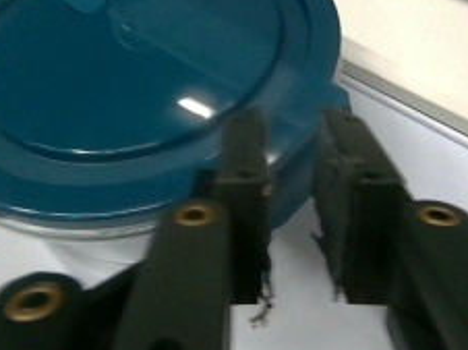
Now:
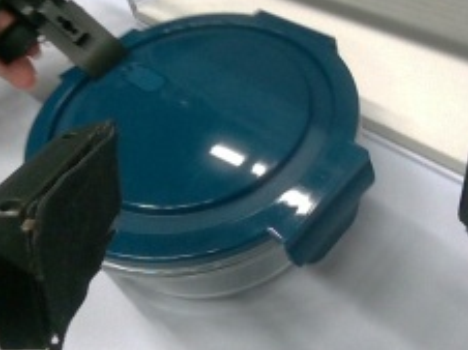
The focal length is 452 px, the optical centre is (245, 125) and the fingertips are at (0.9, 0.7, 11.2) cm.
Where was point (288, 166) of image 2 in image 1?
[248, 107]
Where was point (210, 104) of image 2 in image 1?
[157, 33]
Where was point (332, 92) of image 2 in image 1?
[308, 22]
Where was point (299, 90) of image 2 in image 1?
[268, 20]
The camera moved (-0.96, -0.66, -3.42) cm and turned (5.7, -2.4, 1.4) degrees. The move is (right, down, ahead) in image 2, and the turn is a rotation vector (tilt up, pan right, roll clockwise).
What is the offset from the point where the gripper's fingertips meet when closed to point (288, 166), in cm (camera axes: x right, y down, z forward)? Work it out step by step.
Match in image 1: (248, 107)
Lens distortion: small
Corrected for the turn = (248, 107) rotated by (-5.7, 2.4, -1.4) degrees = (267, 152)
Disparity in x = 267 − 288 = -21 px
Pixels from centre = 267 − 245 = 22 px
Depth = (focal length × move right − pixels from centre × move ahead) ÷ disparity = (452 × (-0.96) − 22 × (-3.42)) ÷ (-21) = (-433.92 − (-75.24)) ÷ (-21) = -358.68 ÷ (-21) = 17.1 cm
Right of the camera = (x − centre x) × depth ÷ focal length = (288 − 245) × 17.1 ÷ 452 = 1.6 cm
Down from the camera = (y − centre y) × depth ÷ focal length = (166 − 125) × 17.1 ÷ 452 = 1.6 cm
Offset = (right, down, depth) − fingertips = (1.6, 1.6, 17.1) − (0.9, 0.7, 11.2) = (0.7, 0.9, 5.9) cm
Between the fingers? no
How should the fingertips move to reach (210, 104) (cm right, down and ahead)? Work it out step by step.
Match in image 1: (157, 33)
Lens distortion: small
Corrected for the turn = (157, 33) rotated by (-5.7, 2.4, -1.4) degrees = (176, 81)
Disparity in x = 176 − 210 = -34 px
Pixels from centre = 176 − 245 = -69 px
Depth = (focal length × move right − pixels from centre × move ahead) ÷ disparity = (452 × (-0.96) − (-69) × (-3.42)) ÷ (-34) = (-433.92 − 235.98) ÷ (-34) = -669.9 ÷ (-34) = 19.7 cm
Right of the camera = (x − centre x) × depth ÷ focal length = (210 − 245) × 19.7 ÷ 452 = -1.5 cm
Down from the camera = (y − centre y) × depth ÷ focal length = (104 − 125) × 19.7 ÷ 452 = -0.9 cm
Offset = (right, down, depth) − fingertips = (-1.5, -0.9, 19.7) − (0.9, 0.7, 11.2) = (-2.4, -1.6, 8.5) cm
Between the fingers? no
